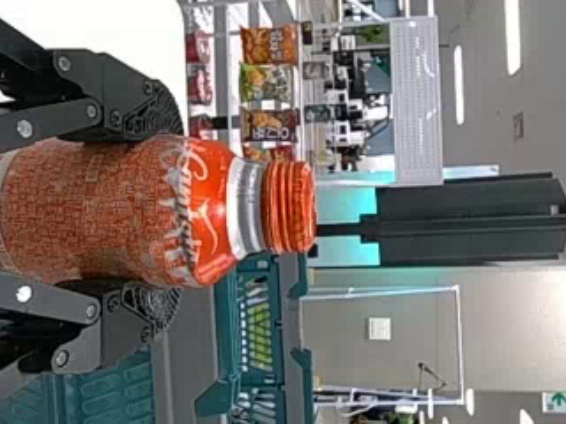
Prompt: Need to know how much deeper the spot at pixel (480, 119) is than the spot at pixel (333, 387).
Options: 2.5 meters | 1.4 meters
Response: 2.5 meters

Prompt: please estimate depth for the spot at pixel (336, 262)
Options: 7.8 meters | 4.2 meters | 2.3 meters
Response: 2.3 meters

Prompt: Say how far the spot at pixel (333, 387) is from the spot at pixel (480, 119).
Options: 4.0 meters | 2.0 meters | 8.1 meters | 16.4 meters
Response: 4.0 meters

